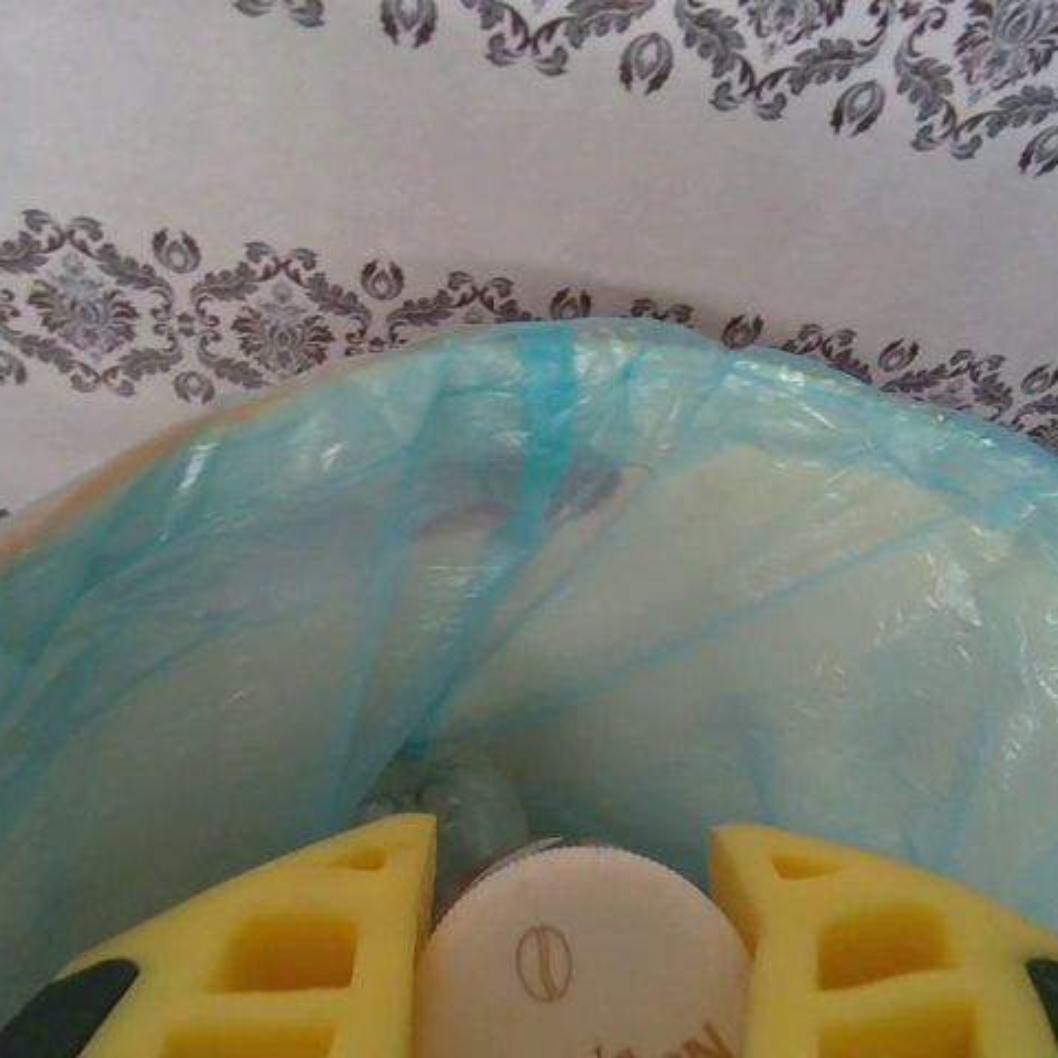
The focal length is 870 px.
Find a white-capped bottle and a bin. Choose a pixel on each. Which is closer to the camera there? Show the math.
White-capped bottle: pixel (583, 973), depth ≈ 6.6 cm
Bin: pixel (565, 364), depth ≈ 16.0 cm
Compare the depths: 6.6 < 16.0
Closer to the camera: white-capped bottle
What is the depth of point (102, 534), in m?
0.114
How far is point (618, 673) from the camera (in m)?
0.227
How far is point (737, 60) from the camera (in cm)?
21.8
